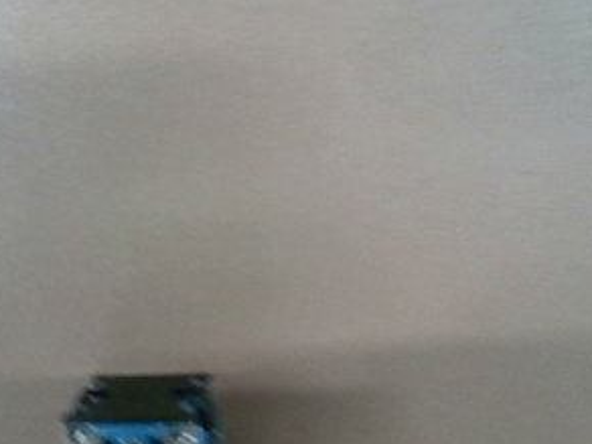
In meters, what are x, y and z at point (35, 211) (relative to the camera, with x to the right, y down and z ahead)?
(-0.066, -0.003, 0.194)

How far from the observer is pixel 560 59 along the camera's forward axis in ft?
0.606

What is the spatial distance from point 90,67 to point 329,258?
0.244 feet

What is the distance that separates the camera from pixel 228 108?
187mm

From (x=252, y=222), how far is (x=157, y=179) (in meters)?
0.026

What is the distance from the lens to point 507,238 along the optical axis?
0.637 ft

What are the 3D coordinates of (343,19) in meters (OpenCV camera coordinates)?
(0.010, -0.046, 0.183)

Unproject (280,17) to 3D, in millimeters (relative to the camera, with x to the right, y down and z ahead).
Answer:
(-4, -47, 182)

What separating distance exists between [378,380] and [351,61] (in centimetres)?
7.9

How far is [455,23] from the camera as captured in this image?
0.183 metres

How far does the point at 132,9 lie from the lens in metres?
0.182

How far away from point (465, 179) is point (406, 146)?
0.016 m

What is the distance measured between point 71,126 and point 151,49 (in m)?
0.027

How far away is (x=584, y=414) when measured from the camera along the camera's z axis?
20.4 cm

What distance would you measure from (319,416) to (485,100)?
0.088 metres

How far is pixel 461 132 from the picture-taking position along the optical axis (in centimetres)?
18.8

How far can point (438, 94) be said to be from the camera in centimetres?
18.6

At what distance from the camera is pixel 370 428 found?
206 millimetres
